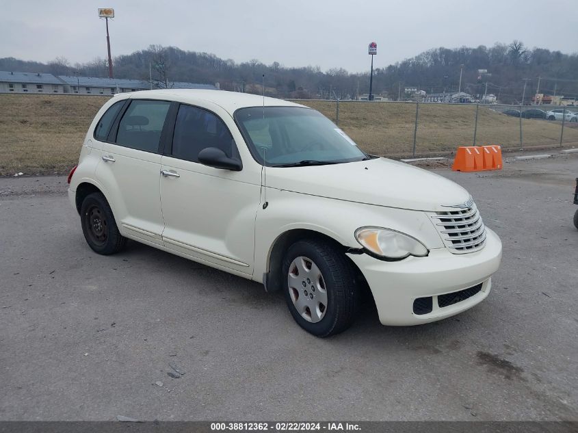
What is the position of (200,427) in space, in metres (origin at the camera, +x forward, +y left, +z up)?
(2.82, 0.50, -1.20)

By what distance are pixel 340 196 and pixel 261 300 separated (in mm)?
1412

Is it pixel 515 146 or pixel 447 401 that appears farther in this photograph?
pixel 515 146

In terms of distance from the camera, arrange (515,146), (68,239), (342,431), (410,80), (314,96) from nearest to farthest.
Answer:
(342,431) → (68,239) → (314,96) → (515,146) → (410,80)

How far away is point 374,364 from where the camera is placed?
3.54 metres

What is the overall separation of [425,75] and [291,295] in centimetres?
3805

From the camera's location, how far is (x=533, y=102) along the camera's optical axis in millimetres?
41094

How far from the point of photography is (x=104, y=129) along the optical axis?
571cm

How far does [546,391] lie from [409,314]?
3.20ft

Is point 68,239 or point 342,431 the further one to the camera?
point 68,239

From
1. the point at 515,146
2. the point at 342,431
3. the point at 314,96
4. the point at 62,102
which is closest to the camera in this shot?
the point at 342,431

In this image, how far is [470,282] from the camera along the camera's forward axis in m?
3.67

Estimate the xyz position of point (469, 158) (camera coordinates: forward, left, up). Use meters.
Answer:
(14.09, -5.12, 1.65)

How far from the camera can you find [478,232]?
3957 millimetres

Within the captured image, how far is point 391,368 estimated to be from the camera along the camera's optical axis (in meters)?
3.49

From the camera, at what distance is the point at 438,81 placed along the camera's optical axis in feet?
120

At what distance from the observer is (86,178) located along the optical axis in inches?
224

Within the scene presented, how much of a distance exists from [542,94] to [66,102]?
119ft

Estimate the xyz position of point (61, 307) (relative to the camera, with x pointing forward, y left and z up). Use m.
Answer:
(4.39, 2.01, -0.80)

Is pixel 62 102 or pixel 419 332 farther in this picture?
pixel 62 102

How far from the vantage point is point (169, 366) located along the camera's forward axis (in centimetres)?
346

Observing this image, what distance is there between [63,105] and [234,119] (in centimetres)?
2557

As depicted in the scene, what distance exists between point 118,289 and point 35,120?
21239 millimetres
